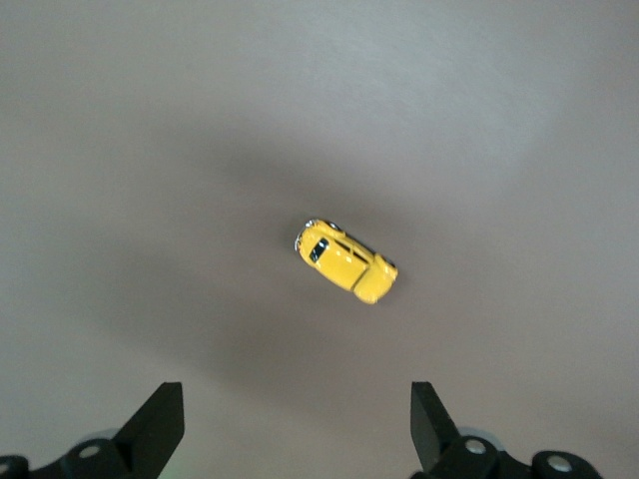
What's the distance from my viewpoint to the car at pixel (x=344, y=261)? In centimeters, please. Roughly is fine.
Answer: 37 cm.
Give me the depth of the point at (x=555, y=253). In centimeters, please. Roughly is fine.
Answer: Maybe 39 cm.
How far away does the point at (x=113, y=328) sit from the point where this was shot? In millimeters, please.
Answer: About 455 mm.
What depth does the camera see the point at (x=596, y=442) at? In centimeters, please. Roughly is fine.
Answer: 46 cm or so.
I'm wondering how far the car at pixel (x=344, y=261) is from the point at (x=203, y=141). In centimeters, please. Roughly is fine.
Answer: About 18 cm apart.
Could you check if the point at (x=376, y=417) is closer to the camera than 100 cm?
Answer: yes
